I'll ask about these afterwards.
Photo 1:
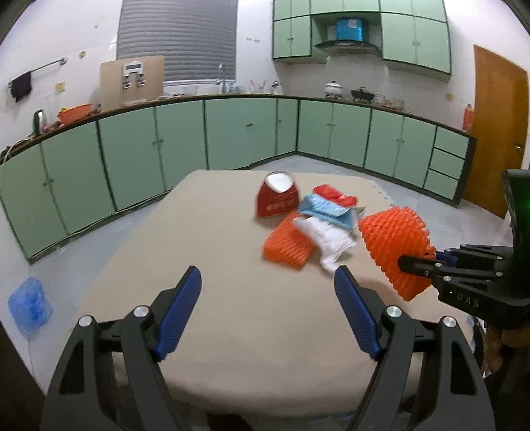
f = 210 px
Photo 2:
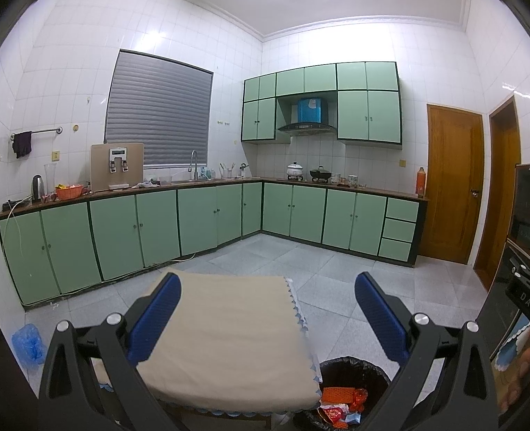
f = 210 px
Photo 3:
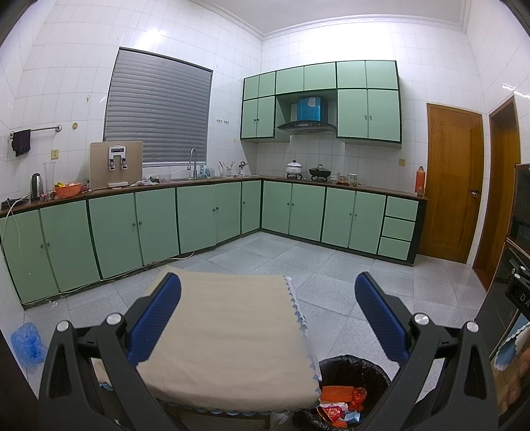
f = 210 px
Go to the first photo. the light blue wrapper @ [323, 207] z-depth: 14.7in
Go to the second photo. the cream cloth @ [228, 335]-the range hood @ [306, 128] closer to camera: The cream cloth
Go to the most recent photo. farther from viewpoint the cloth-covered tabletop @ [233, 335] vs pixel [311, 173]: Pixel [311, 173]
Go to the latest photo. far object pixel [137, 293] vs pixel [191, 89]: Pixel [191, 89]
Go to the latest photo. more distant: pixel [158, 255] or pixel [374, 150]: Pixel [374, 150]
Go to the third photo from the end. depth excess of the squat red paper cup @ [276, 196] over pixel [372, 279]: 4.4in
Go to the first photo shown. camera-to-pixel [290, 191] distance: 15.2in
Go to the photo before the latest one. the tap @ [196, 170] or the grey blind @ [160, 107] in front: The grey blind
